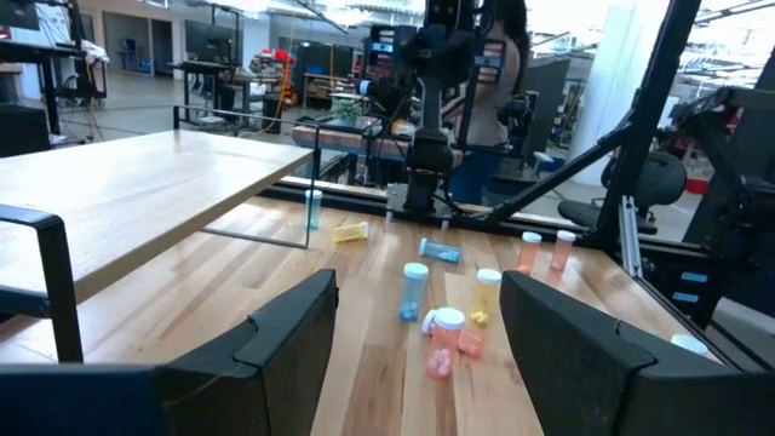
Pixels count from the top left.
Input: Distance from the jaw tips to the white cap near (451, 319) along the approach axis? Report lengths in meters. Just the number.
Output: 0.197
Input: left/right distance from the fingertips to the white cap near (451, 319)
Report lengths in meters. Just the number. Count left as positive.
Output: -0.042
